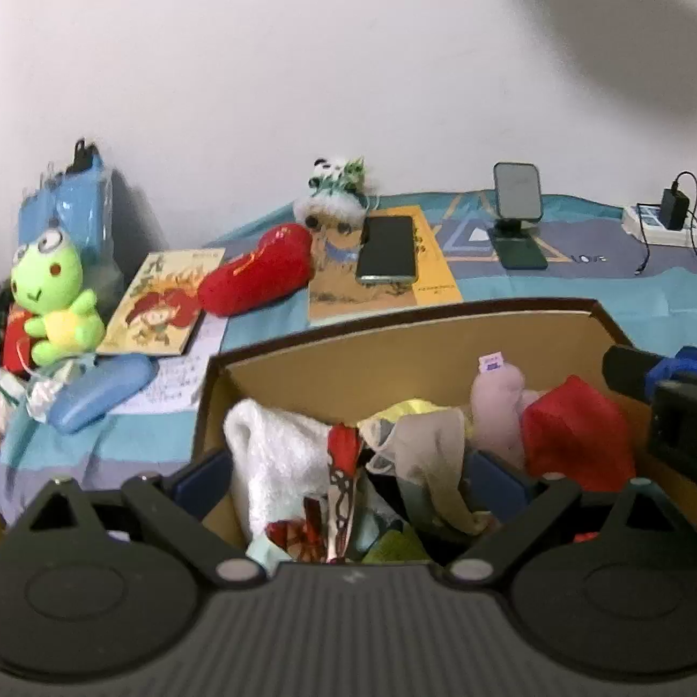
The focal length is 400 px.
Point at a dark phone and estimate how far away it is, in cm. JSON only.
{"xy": [387, 250], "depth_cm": 50.6}
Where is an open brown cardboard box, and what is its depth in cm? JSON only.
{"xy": [398, 343], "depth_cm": 29.9}
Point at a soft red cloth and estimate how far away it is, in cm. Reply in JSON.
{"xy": [575, 435], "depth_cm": 22.3}
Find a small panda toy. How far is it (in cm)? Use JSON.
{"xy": [336, 185], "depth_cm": 52.3}
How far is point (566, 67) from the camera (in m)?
0.40
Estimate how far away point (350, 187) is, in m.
0.53
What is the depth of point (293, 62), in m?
0.43
